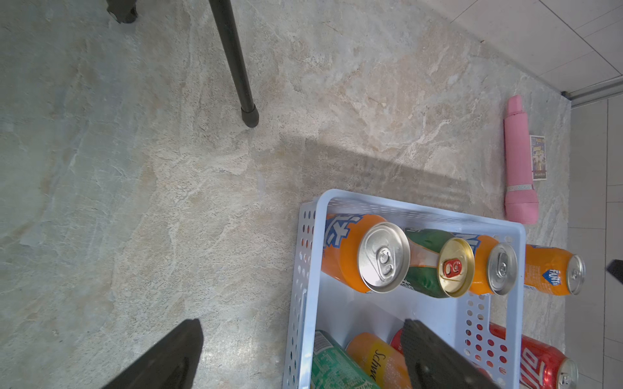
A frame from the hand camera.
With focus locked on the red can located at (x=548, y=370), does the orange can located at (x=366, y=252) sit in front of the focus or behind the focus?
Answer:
in front of the focus
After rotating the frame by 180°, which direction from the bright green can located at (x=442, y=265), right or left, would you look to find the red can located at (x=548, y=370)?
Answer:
left
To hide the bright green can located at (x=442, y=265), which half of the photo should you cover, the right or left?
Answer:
right
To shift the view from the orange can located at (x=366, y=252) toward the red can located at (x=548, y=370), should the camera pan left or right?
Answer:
right
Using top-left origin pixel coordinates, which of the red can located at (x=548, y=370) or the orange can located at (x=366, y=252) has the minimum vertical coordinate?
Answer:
the orange can
